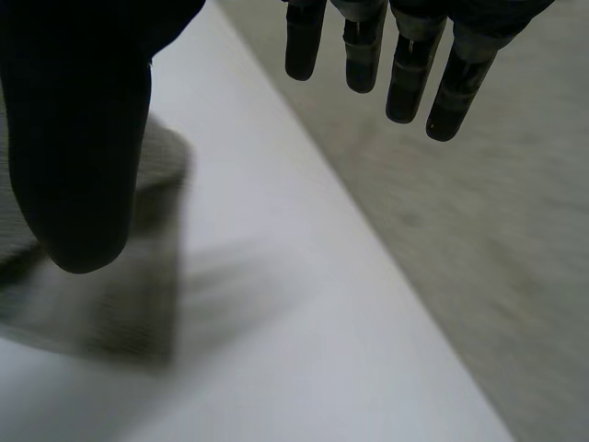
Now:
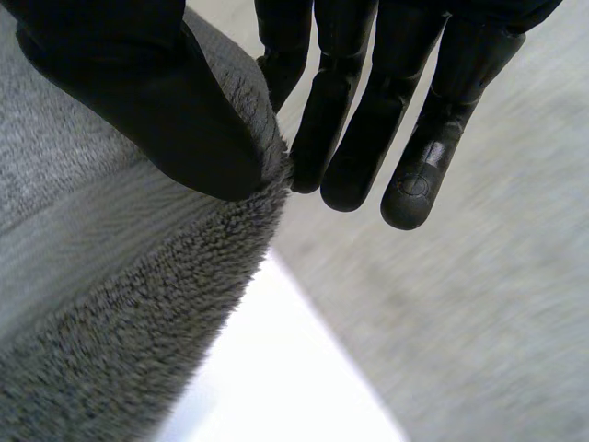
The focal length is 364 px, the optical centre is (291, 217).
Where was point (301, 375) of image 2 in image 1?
[409, 362]
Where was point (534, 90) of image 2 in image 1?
out of view
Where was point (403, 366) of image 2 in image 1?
[526, 362]
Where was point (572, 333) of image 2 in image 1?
out of view
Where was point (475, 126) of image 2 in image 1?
out of view
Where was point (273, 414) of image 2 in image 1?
[384, 405]
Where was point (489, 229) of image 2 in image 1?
out of view
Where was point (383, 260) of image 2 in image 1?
[510, 235]
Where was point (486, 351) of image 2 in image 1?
out of view
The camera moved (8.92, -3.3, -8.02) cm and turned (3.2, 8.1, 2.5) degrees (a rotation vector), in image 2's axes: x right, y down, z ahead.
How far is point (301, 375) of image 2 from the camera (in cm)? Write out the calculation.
Match in image 1: (409, 362)
Lens distortion: small
Corrected for the turn = (409, 362) rotated by (-3.2, -8.1, -2.5) degrees = (363, 376)
Shift in x = 363 − 301 = 62 px
Pixels from centre = 363 − 291 = 72 px
Depth = (focal length × move right − pixels from centre × move ahead) / shift = (364 × 8.92 − 72 × (-8.02)) / 62 = (3246.88 − (-577.44)) / 62 = 3824.32 / 62 = 61.7 cm
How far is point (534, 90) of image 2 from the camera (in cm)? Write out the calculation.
Match in image 1: out of view, so can't triangulate
Depth by eye ≈ 56.5 cm
